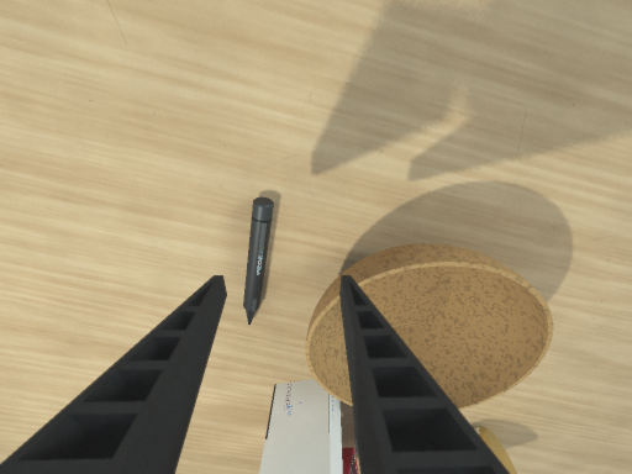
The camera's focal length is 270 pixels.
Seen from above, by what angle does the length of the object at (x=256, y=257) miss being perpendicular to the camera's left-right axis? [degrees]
8 deg
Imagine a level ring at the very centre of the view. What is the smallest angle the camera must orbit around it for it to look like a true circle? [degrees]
31 deg
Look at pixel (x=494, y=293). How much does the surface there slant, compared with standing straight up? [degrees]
39 deg
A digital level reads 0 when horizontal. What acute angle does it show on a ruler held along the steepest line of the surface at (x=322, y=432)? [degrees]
90 deg
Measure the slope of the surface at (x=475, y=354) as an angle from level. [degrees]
61 deg
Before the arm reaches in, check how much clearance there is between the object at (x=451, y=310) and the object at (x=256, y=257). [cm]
4.8cm
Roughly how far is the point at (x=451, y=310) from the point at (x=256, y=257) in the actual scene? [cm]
16.0cm
